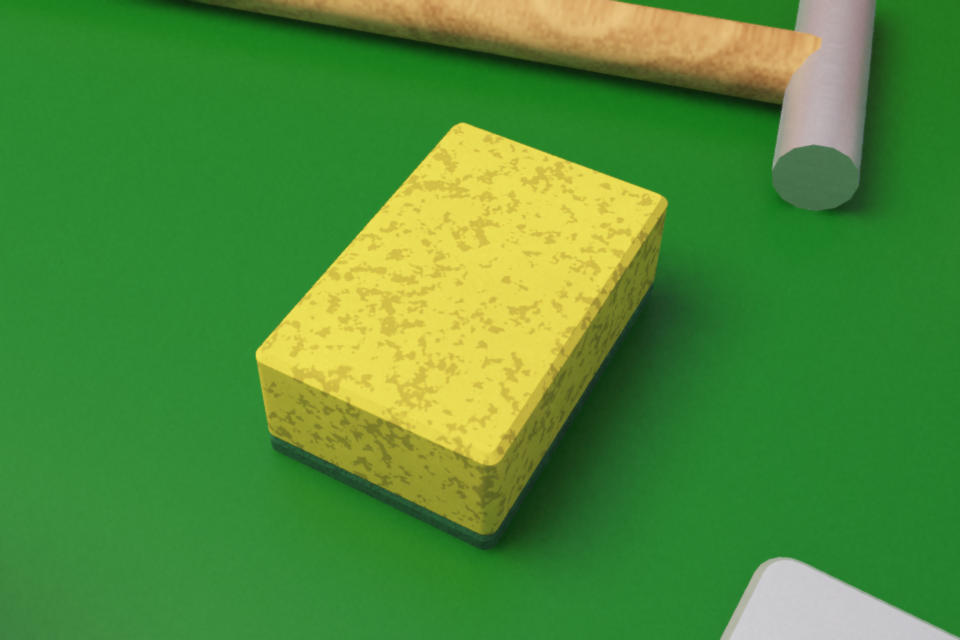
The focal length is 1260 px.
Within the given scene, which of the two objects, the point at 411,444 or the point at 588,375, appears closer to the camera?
the point at 411,444

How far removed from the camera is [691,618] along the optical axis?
0.307m

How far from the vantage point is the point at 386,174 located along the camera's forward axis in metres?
0.413

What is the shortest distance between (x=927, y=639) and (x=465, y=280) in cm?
14.1

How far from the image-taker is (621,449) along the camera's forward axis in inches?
13.40

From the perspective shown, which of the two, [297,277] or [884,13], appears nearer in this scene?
[297,277]

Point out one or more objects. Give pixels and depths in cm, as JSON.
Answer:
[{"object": "sponge", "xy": [463, 331], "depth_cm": 31.5}]

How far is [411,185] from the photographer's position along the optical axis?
35.0cm

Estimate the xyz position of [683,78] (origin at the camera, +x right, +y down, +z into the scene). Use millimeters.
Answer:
(70, -83, 433)

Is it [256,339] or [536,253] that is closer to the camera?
[536,253]

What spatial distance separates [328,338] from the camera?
31.2cm

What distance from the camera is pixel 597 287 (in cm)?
32.5

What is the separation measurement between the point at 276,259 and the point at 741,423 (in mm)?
148

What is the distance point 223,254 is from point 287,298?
0.092 feet

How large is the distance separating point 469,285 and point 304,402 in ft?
0.171

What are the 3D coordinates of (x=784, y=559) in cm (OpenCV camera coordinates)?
(7.4, 5.8, 30.5)

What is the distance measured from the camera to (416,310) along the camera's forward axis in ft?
1.046

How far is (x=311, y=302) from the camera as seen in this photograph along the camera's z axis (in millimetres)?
320
